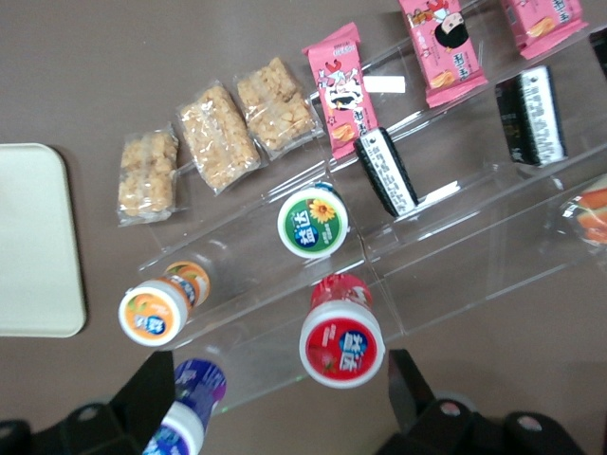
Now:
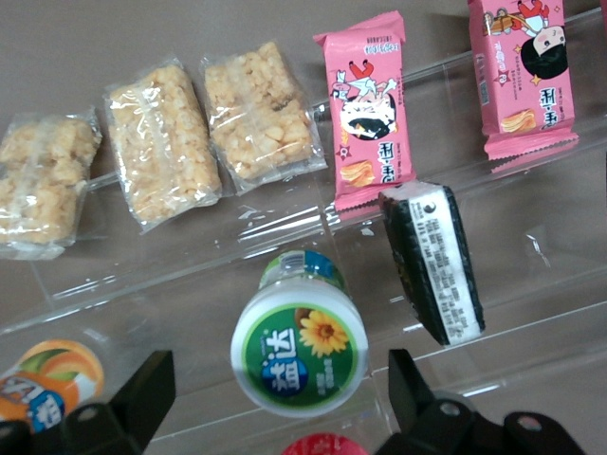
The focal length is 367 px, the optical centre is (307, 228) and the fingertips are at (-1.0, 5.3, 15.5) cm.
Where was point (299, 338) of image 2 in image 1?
[310, 214]
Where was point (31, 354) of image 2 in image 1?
[170, 268]
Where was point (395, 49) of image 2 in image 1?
[352, 49]
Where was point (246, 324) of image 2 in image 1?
[282, 212]
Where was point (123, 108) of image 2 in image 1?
[190, 119]
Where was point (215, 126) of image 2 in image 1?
[250, 119]
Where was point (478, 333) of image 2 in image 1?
[414, 206]
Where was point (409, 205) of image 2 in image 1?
[361, 140]
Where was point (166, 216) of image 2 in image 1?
[228, 182]
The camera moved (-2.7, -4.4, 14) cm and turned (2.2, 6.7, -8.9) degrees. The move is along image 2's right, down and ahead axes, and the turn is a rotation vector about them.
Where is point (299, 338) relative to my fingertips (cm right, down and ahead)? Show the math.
In image 1: (310, 214)
Lens distortion: small
With the camera's turn undone = (310, 214) rotated by (-2.2, -6.7, 8.9) degrees = (268, 225)
Shift in y = 225 - 338 = -113 px
Pixels from centre = 225 - 228 = -3 px
Depth = (focal length · move down - pixels from centre · move ahead) / shift = (367 · (-4.4) - (-3) · 14) / (-113) = (-1614.8 - (-42)) / (-113) = -1572.8 / (-113) = 13.9 cm
Right of the camera = (x - centre x) · depth / focal length = (299 - 307) · 13.9 / 367 = -0.3 cm
Down from the camera = (y - centre y) · depth / focal length = (338 - 228) · 13.9 / 367 = 4.2 cm
Offset = (right, down, depth) - fingertips = (-0.3, 4.2, 13.9) - (-1.0, 5.3, 15.5) = (0.7, -1.1, -1.6) cm
Between the fingers? maybe
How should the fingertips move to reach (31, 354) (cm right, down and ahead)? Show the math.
In image 1: (170, 268)
Lens distortion: small
With the camera's turn undone = (170, 268) rotated by (-2.2, -6.7, 8.9) degrees = (112, 258)
Shift in y = 258 - 354 = -96 px
Pixels from centre = 258 - 228 = 30 px
Depth = (focal length · move down - pixels from centre · move ahead) / shift = (367 · (-4.4) - 30 · 14) / (-96) = (-1614.8 - 420) / (-96) = -2034.8 / (-96) = 21.2 cm
Right of the camera ≈ -16.2 cm
Down from the camera ≈ 7.4 cm
Offset = (right, down, depth) - fingertips = (-16.2, 7.4, 21.2) - (-1.0, 5.3, 15.5) = (-15.2, 2.1, 5.7) cm
Between the fingers? no
